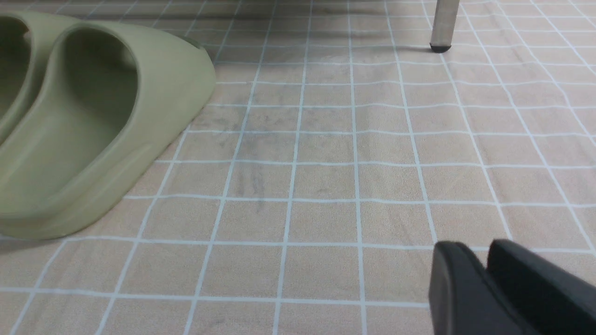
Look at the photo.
- Say the depth of point (456, 129). I need it in m. Number only.
= 0.364
- Say the depth of point (203, 177). I need it in m. Number only.
= 0.333
- Say the depth of point (92, 89). I need it in m. Number only.
= 0.352
- Say the depth of point (387, 196). I need it in m. Number only.
= 0.309
- Say the depth of point (382, 301). I need it in m. Number only.
= 0.246
- Say the depth of point (451, 41). I need it in m. Number only.
= 0.459
